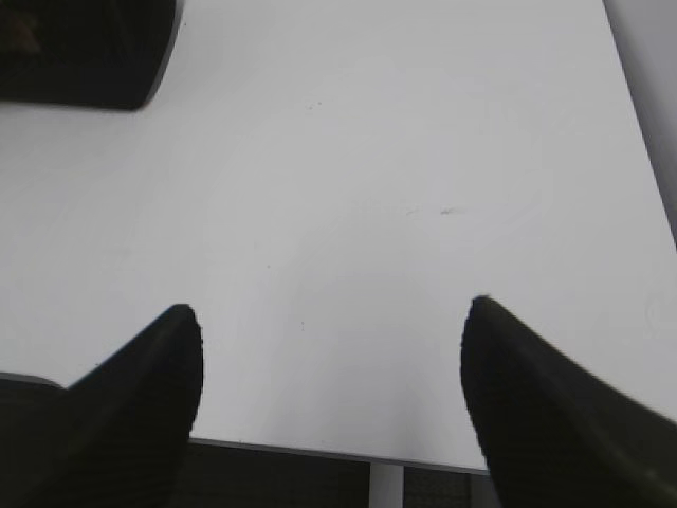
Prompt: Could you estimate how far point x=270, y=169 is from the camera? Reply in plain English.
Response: Maybe 39.0 centimeters.

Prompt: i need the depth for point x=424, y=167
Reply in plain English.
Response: Point x=424, y=167 sits about 40.1 centimeters away.

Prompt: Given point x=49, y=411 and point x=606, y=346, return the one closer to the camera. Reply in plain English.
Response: Going with point x=49, y=411.

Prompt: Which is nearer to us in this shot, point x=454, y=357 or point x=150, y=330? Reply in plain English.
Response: Going with point x=150, y=330.

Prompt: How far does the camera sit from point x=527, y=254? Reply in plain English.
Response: Point x=527, y=254 sits about 37.0 centimeters away.

